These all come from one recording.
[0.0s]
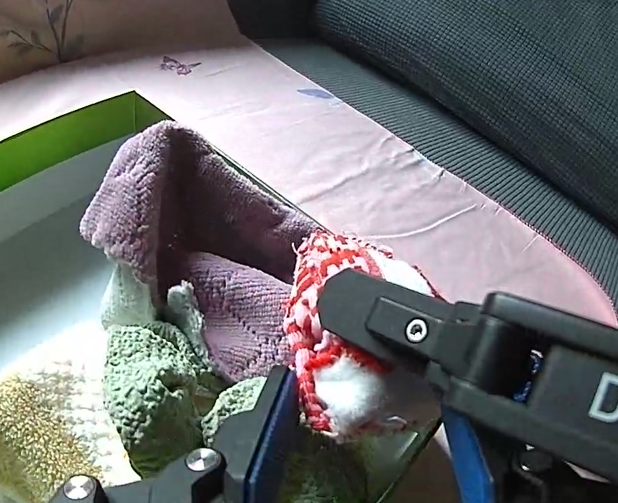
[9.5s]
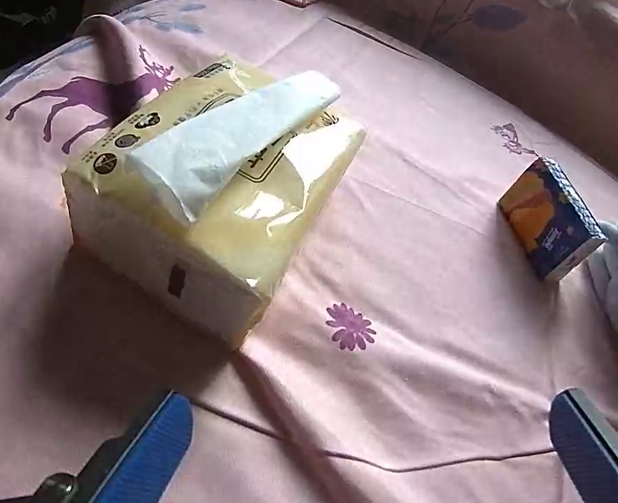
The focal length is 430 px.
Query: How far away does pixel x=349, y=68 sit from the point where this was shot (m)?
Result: 0.348 metres
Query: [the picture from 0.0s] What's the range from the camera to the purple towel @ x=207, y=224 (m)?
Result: 0.197 metres
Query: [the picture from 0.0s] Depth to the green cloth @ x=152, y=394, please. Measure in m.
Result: 0.110 metres
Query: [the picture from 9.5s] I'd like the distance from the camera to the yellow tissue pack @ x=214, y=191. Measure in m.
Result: 0.136 metres
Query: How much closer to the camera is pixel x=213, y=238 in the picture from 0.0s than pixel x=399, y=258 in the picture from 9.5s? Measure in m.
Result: 0.034 metres
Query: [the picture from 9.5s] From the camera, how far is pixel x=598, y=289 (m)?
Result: 0.269 metres
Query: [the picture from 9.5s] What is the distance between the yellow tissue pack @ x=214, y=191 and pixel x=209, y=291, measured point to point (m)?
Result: 0.035 metres
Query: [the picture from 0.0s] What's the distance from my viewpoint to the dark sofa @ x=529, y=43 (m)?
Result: 0.475 metres
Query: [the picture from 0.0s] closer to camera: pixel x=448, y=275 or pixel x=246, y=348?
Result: pixel x=246, y=348
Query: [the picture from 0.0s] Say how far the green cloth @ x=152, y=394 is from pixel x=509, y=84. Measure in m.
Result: 0.546 metres
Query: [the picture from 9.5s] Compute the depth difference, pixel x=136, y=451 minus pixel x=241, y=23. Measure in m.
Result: -0.253 metres
